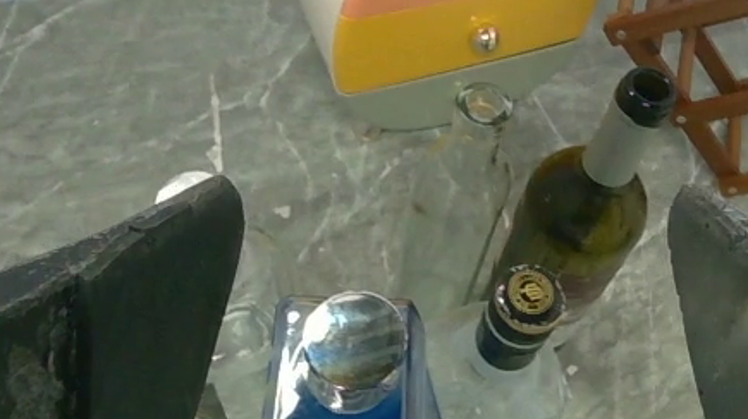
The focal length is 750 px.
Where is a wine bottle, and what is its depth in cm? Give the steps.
Position in the image: (578, 217)
Opposite edges: (547, 157), (645, 218)
Size in pixels = √((645 − 547)² + (218 − 157)²) = 115 px
Actual size ≈ 6.6 cm
Depth = focal length × actual size ÷ size in pixels = 750 × 6.6 ÷ 115 = 43.0 cm
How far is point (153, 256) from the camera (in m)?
0.109
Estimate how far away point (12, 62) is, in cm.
64.5
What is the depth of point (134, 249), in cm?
10.4
